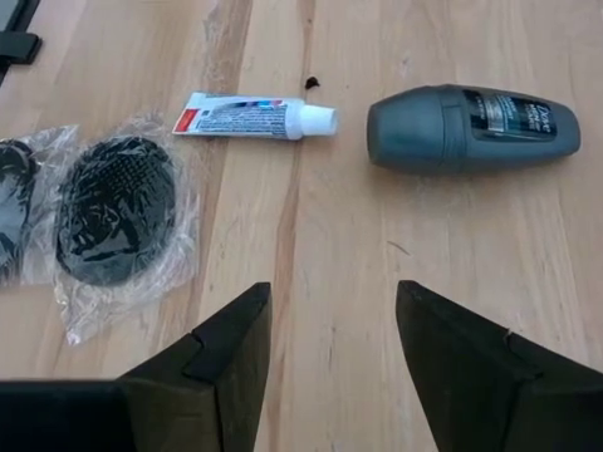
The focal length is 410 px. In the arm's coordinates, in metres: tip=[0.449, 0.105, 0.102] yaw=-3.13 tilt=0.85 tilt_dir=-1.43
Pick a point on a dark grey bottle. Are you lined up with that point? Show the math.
Dark grey bottle: at (449, 129)
Spot straight below the gripper: (348, 361)
Gap right in the picture ≈ 0.055 m
Gap up in the picture ≈ 0.099 m
Picture right, in the arm's axes = (cos(yaw), sin(yaw)) = (cos(-3.13), sin(-3.13)) = (-1.000, -0.012)
Picture up, in the arm's axes = (-sin(yaw), cos(yaw)) = (0.012, -1.000)
Move = gap right · picture right + gap up · picture up = 0.055 · (-1.000, -0.012) + 0.099 · (0.012, -1.000) = (-0.054, -0.100) m
Goal = tip + move = (0.449, 0.105) + (-0.054, -0.100) = (0.395, 0.005) m
Length of the move = √((-0.054)² + (-0.100)²) = 0.114 m
Lined up (within 0.02 m)? 0.114 ≥ 0.02, so no
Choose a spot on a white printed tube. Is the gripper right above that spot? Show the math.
White printed tube: at (217, 114)
Spot straight below the gripper: (348, 361)
Gap right in the picture ≈ -0.071 m
Gap up in the picture ≈ 0.146 m
Picture right, in the arm's axes = (cos(yaw), sin(yaw)) = (cos(-3.13), sin(-3.13)) = (-1.000, -0.012)
Picture up, in the arm's axes = (-sin(yaw), cos(yaw)) = (0.012, -1.000)
Move = gap right · picture right + gap up · picture up = -0.071 · (-1.000, -0.012) + 0.146 · (0.012, -1.000) = (0.073, -0.145) m
Goal = tip + move = (0.449, 0.105) + (0.073, -0.145) = (0.522, -0.040) m
Length of the move = √(0.073² + (-0.145)²) = 0.162 m
Lined up (within 0.02 m)? 0.162 ≥ 0.02, so no
